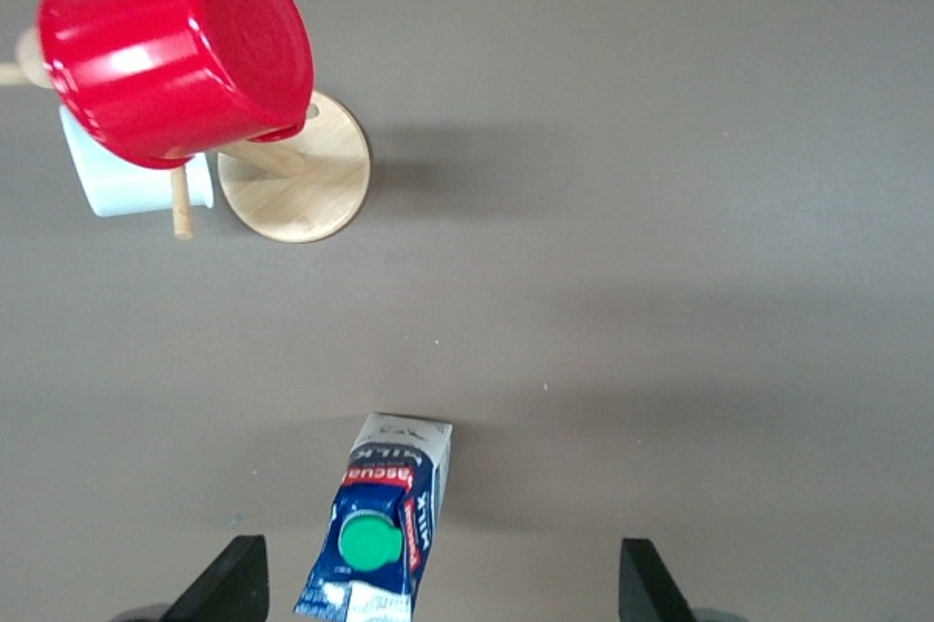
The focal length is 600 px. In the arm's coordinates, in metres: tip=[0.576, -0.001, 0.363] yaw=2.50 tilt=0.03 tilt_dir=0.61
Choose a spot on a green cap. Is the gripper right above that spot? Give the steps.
Green cap: pixel (369, 537)
Going straight down, the gripper lands at: (475, 368)
Gap right in the picture ~ -0.058 m
Gap up in the picture ~ -0.069 m
Picture right, in the arm's axes = (cos(yaw), sin(yaw)) = (cos(2.50), sin(2.50)) = (-0.801, 0.598)
Picture up, in the arm's axes = (-sin(yaw), cos(yaw)) = (-0.598, -0.801)
Move = gap right * picture right + gap up * picture up = -0.058 * (-0.801, 0.598) + (-0.069) * (-0.598, -0.801) = (0.088, 0.021) m
Goal = tip + move = (0.576, -0.001) + (0.088, 0.021) = (0.664, 0.020) m
Length of the move = sqrt(0.088**2 + 0.021**2) = 0.090 m
Lined up (within 0.02 m)? 0.090 >= 0.02, so no
